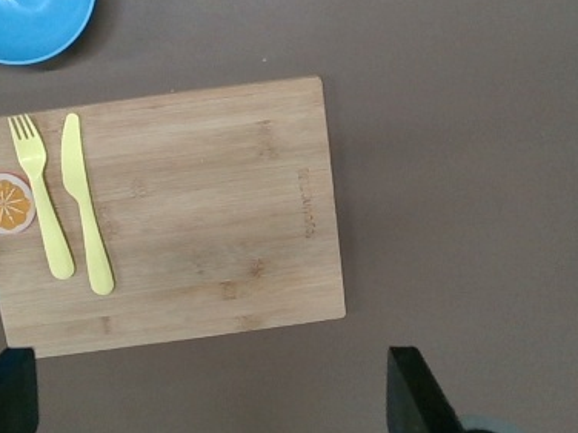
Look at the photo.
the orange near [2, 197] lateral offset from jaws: 22 centimeters left
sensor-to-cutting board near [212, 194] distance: 56 centimeters
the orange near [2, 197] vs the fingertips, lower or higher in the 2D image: higher
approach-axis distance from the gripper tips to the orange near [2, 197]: 38 centimeters
